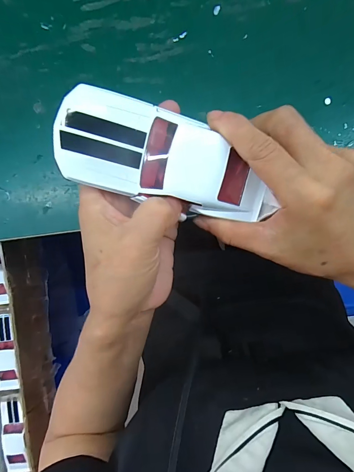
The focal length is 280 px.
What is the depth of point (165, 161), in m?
0.152
